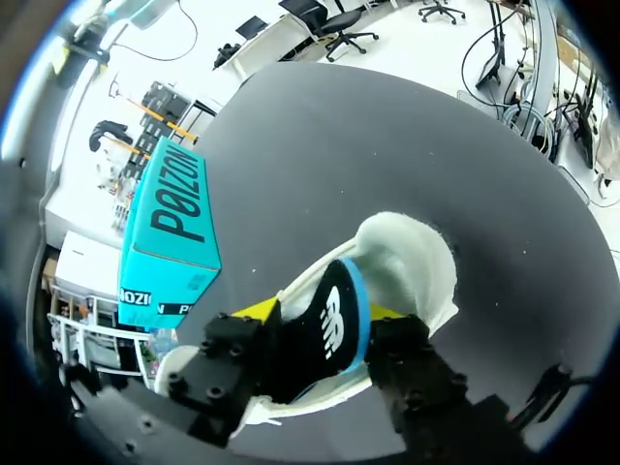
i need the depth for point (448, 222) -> Close to 15 centimeters.
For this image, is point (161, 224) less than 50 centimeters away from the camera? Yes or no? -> yes
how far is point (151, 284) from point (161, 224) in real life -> My estimate is 10 centimeters.
